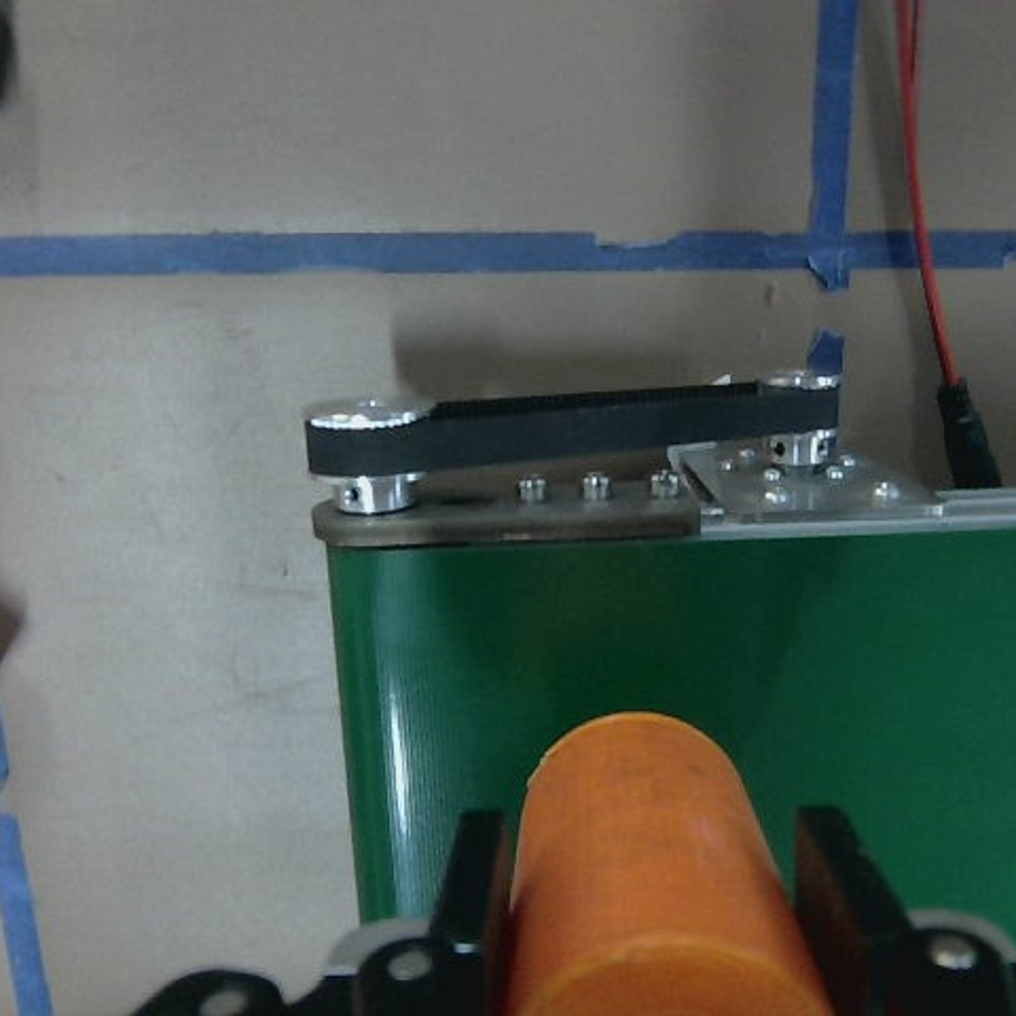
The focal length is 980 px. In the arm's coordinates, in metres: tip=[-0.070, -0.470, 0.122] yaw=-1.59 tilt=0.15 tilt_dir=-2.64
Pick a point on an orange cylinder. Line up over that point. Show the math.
Orange cylinder: at (652, 909)
Where the gripper would land: (610, 713)
Gap right in the image ≈ -0.004 m
Gap up in the image ≈ 0.015 m, ignoring height (the point only appears below the landing spot because of the viewpoint)
Image right, in the arm's axes = (cos(yaw), sin(yaw)) = (cos(-1.59), sin(-1.59)) = (-0.019, -1.000)
Image up, in the arm's axes = (-sin(yaw), cos(yaw)) = (1.000, -0.019)
Move = gap right × image right + gap up × image up = -0.004 × (-0.019, -1.000) + 0.015 × (1.000, -0.019) = (0.015, 0.004) m
Target = tip + move = (-0.070, -0.470) + (0.015, 0.004) = (-0.055, -0.466) m
Distance to move = √(0.015² + 0.004²) = 0.016 m
Lined up before the move (within 0.02 m)? 0.016 < 0.02, so yes
